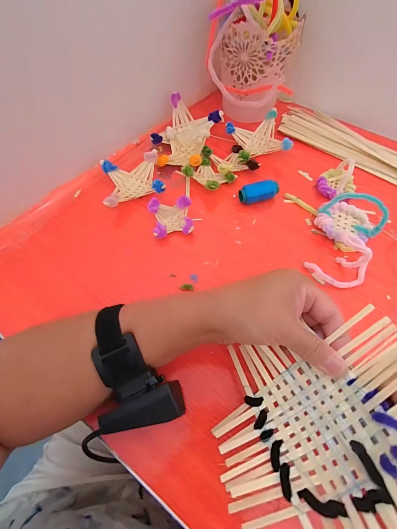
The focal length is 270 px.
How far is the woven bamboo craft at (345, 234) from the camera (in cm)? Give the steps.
Endpoints: (360, 193), (323, 284)
Actual size ≈ 11.9 cm
Size in pixels = √((360 − 323)² + (284 − 193)²) = 98 px
Depth = focal length × actual size / size in pixels = 270 × 11.9 / 98 = 32.8 cm
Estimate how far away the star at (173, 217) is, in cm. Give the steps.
Endpoints: (147, 205), (190, 205)
Actual size ≈ 5.7 cm
Size in pixels = 190 − 147 = 43 px
Depth = focal length × actual size / size in pixels = 270 × 5.7 / 43 = 35.8 cm
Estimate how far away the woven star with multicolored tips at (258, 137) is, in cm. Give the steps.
Endpoints: (225, 130), (277, 114)
Actual size ≈ 8.7 cm
Size in pixels = √((277 − 225)² + (130 − 114)²) = 54 px
Depth = focal length × actual size / size in pixels = 270 × 8.7 / 54 = 43.5 cm
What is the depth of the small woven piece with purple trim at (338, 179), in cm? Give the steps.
Endpoints: (315, 186), (353, 174)
Actual size ≈ 5.7 cm
Size in pixels = √((353 − 315)² + (186 − 174)²) = 40 px
Depth = focal length × actual size / size in pixels = 270 × 5.7 / 40 = 38.5 cm
